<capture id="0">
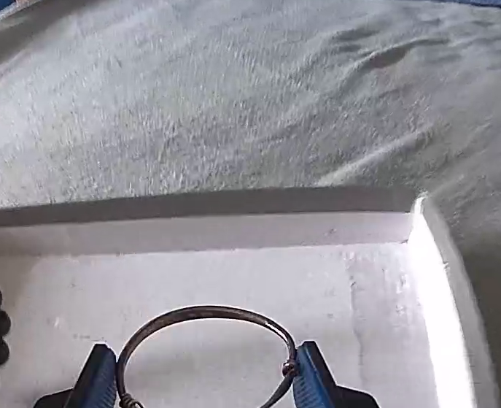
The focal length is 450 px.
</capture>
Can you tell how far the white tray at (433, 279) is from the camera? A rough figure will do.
It's roughly 18 cm from the lens.
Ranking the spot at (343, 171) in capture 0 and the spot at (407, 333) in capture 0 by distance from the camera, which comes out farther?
The spot at (343, 171) in capture 0, it's more distant.
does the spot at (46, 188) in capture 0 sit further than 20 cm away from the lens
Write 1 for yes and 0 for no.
1
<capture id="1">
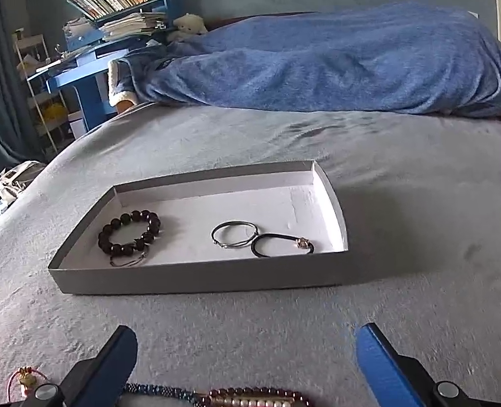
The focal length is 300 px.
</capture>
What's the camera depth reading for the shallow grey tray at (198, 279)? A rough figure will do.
Close to 24 cm.
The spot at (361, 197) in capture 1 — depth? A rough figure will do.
37 cm or so.
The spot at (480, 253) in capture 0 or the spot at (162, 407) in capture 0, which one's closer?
It's the spot at (162, 407) in capture 0.
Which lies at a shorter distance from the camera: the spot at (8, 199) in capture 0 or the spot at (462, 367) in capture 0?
The spot at (462, 367) in capture 0 is closer to the camera.
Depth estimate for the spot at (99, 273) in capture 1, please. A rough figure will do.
Close to 25 cm.
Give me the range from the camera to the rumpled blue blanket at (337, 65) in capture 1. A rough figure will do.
Roughly 82 cm from the viewpoint.
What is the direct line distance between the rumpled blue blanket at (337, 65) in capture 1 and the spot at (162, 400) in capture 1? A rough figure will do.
I get 92 cm.
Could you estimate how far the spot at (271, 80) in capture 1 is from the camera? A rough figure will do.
The spot at (271, 80) in capture 1 sits about 88 cm away.
